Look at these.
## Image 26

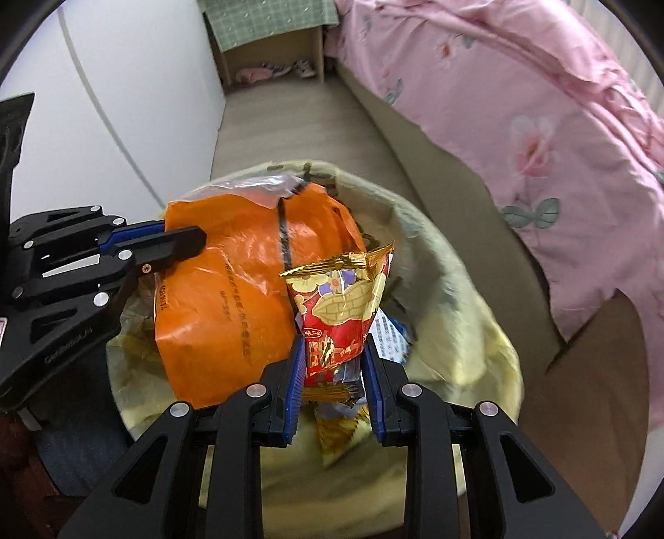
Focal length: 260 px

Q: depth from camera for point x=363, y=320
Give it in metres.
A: 0.113m.
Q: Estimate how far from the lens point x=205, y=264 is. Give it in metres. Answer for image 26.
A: 0.125m.
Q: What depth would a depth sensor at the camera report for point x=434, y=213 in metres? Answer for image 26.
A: 0.640m.
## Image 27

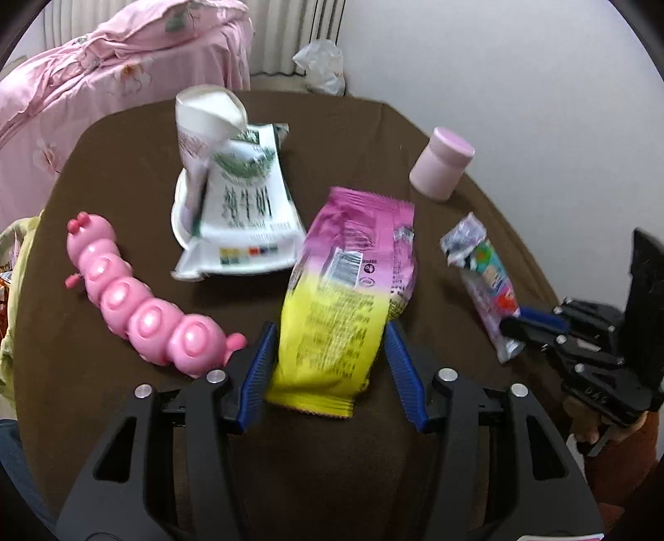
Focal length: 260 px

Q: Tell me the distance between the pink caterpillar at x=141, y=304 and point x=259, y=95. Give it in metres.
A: 0.357m.
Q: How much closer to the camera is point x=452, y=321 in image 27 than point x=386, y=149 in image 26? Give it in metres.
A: 0.696m.
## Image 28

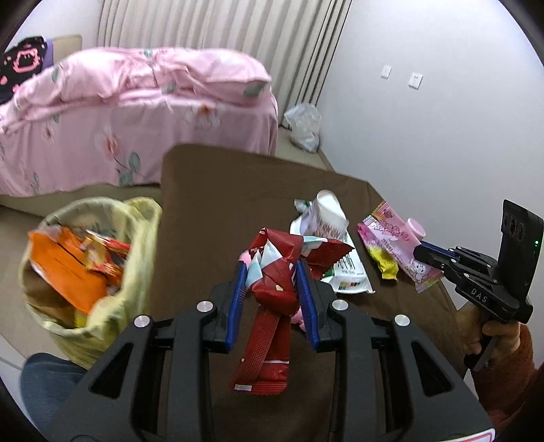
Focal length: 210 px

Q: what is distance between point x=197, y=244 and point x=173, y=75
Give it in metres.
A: 0.471m.
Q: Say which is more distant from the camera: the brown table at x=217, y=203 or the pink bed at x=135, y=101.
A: The pink bed.
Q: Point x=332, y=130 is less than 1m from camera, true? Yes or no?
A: No.
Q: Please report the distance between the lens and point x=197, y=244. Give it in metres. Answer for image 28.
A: 0.228m.
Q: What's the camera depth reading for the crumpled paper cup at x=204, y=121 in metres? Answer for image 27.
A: 0.103m.
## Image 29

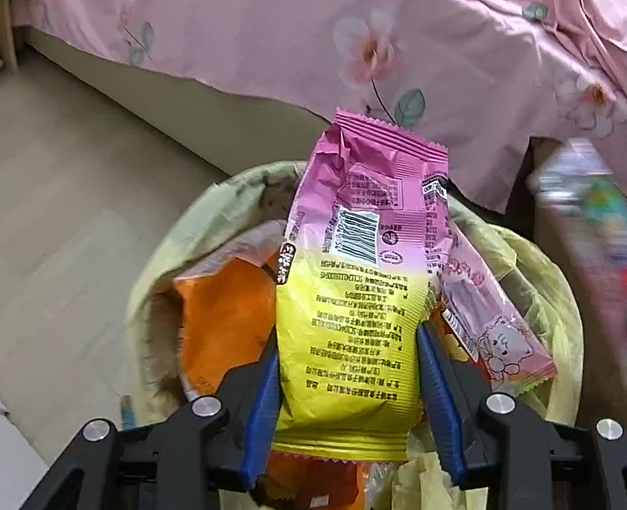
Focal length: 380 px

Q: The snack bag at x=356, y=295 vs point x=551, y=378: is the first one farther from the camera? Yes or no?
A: No.
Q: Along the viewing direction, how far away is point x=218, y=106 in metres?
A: 0.675m.
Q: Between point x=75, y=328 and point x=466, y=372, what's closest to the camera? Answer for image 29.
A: Point x=466, y=372.
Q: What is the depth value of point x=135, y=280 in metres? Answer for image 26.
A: 0.089m.
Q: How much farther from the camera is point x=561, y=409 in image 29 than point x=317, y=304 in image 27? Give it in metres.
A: 0.032m.
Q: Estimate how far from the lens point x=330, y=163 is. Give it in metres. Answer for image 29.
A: 0.138m.
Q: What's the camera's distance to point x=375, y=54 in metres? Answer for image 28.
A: 1.014m.
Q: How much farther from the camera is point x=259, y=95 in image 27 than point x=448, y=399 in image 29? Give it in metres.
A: 0.241m.
